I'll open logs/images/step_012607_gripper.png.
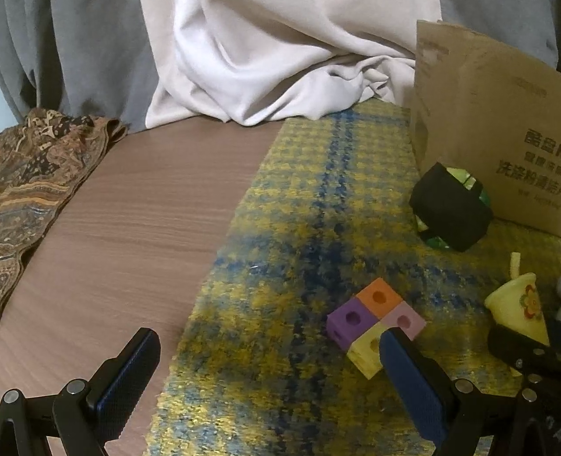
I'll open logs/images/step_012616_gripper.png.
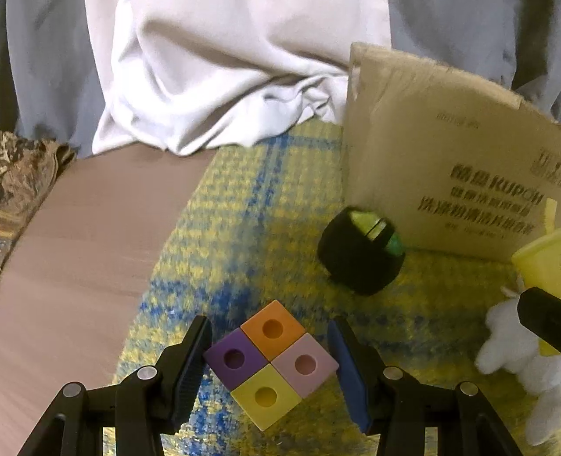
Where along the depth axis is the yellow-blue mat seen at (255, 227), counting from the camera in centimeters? It's 25.3 cm away.
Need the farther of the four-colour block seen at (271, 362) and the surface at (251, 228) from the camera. The surface at (251, 228) is farther.
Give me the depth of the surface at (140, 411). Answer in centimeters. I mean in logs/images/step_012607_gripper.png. Depth: 11.9 cm.
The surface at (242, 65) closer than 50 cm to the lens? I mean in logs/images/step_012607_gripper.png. Yes.
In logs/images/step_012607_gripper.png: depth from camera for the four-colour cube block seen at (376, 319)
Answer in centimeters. I'd say 13.0 cm.
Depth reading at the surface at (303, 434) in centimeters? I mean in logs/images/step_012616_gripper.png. I'd estimate 12.7 cm.
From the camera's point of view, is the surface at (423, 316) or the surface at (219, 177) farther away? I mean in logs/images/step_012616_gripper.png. I think the surface at (219, 177).
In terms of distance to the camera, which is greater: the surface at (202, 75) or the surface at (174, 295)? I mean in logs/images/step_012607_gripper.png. The surface at (202, 75), I'd say.
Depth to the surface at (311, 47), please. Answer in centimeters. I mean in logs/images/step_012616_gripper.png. Its depth is about 33.9 cm.
